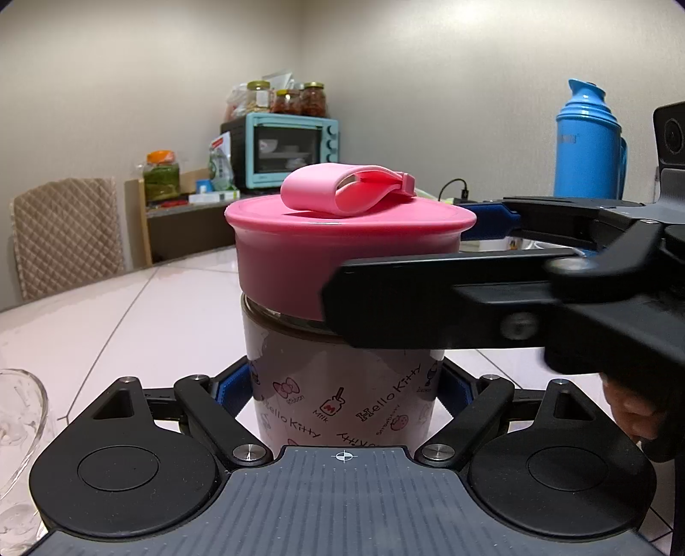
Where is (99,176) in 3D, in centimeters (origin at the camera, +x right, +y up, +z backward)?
(-87.5, 38.0, -86.7)

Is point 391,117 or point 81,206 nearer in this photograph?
point 81,206

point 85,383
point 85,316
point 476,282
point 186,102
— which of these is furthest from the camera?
point 186,102

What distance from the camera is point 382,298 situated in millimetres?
74

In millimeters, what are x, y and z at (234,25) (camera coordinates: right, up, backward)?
(-478, 1141, -1025)

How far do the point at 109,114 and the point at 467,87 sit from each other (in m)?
1.265

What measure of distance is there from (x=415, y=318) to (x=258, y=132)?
1.151 metres

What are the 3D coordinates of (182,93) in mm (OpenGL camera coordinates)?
(-633, 750, -997)

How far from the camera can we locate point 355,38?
1085 mm

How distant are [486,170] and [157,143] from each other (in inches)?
46.39

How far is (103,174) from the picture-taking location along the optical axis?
0.877 m

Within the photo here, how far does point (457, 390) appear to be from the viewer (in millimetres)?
101

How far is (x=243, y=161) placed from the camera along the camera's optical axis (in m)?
1.049

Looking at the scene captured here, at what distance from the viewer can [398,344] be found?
77 millimetres

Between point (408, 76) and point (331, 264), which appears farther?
point (408, 76)

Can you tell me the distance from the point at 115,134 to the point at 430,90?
1.150m

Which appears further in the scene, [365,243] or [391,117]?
[391,117]

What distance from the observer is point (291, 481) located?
0.173 ft

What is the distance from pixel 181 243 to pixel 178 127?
0.466 m

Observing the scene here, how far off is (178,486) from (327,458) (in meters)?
0.032

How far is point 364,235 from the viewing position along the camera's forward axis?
7.4cm

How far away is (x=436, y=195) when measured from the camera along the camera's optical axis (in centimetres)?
104.6

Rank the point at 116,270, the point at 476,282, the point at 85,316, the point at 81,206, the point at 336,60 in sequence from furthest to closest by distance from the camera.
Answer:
1. the point at 336,60
2. the point at 116,270
3. the point at 81,206
4. the point at 85,316
5. the point at 476,282
